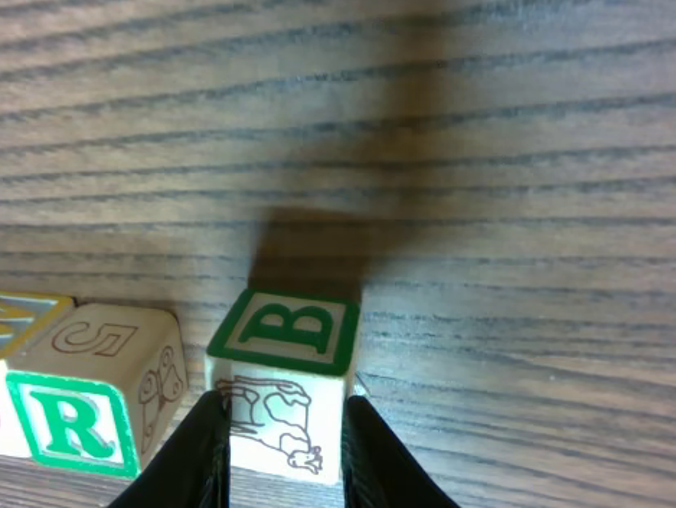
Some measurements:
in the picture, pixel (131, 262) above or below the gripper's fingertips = Above.
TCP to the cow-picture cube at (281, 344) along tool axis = 0.8 centimetres.
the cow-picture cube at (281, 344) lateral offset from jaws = Left: 0.3 centimetres.
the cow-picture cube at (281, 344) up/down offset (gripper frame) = Up: 1.2 centimetres.
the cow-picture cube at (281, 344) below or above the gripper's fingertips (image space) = Above.
